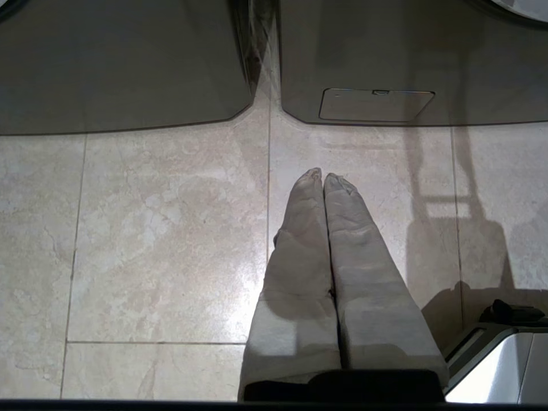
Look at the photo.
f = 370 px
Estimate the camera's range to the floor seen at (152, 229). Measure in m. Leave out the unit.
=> 0.663
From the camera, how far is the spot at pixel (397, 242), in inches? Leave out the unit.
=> 25.4
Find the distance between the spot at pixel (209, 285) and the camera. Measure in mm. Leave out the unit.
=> 644
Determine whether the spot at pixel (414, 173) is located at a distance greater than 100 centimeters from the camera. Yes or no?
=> No.
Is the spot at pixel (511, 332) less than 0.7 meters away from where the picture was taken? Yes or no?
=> Yes.
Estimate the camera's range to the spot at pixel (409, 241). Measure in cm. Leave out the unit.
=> 64.3
